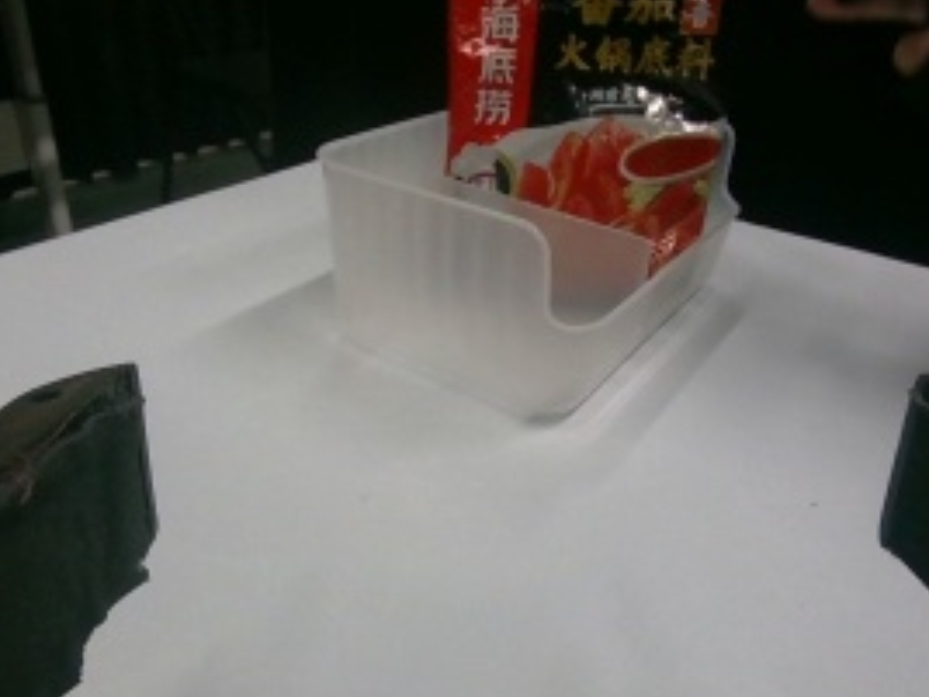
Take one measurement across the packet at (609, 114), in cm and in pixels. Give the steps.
True size ≈ 13.8 cm
Opposite edges: (448, 114), (722, 114)
Apparent size = 722 - 448 = 274 px
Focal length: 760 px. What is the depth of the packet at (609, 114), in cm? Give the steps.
Distance = focal length × true size / apparent size = 760 × 13.8 / 274 = 38.3 cm
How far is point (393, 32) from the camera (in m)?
1.387
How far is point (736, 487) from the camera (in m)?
0.303
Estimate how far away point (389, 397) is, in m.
0.339
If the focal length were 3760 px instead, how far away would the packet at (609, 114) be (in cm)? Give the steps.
Distance = focal length × true size / apparent size = 3760 × 13.8 / 274 = 189.4 cm
